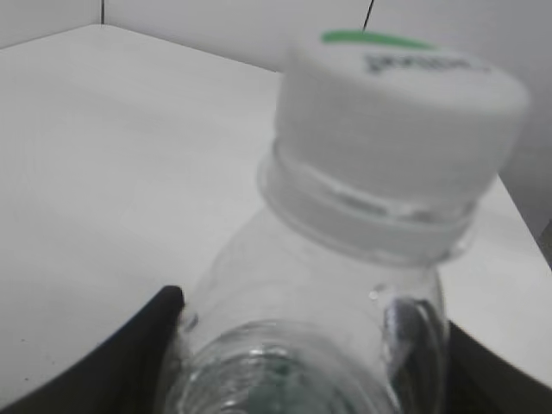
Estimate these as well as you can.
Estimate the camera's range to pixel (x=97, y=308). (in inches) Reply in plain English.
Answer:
Pixel (x=97, y=308) has a depth from the camera of 9.1in.
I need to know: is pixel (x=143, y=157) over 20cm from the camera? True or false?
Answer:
True.
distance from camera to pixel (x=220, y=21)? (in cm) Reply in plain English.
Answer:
Along the camera's viewing axis, pixel (x=220, y=21) is 66.5cm out.
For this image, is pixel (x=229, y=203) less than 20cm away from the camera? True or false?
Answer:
False.
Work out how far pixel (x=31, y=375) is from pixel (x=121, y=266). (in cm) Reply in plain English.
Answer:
The direct distance between pixel (x=31, y=375) and pixel (x=121, y=266) works out to 7.8cm.
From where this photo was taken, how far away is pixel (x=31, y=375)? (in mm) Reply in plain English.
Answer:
The estimated depth of pixel (x=31, y=375) from the camera is 194mm.
